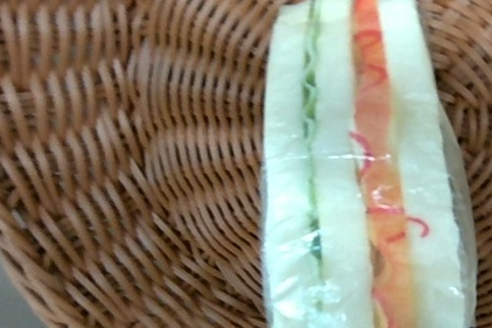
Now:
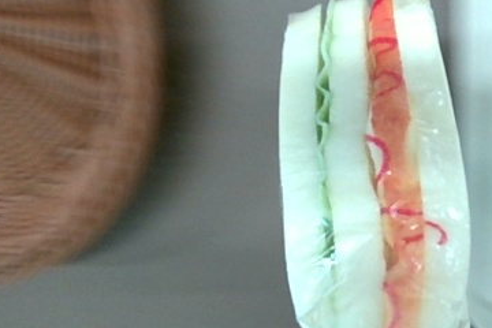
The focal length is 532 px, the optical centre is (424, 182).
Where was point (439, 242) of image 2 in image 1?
moved
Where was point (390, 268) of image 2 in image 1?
moved
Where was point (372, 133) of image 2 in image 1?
moved
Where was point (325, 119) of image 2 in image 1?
moved
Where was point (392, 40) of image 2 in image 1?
moved
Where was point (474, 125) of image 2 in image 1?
out of view
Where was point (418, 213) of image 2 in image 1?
moved
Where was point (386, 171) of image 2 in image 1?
moved
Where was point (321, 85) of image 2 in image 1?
moved
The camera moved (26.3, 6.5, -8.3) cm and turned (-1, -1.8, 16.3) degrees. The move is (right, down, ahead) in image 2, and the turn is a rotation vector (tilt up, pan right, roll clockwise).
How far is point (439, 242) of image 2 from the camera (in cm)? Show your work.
Same point in image 1: it moved, so can't triangulate
Estimated depth: about 13.2 cm
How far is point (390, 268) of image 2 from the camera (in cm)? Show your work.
Same point in image 1: it moved, so can't triangulate
Estimated depth: about 13.0 cm
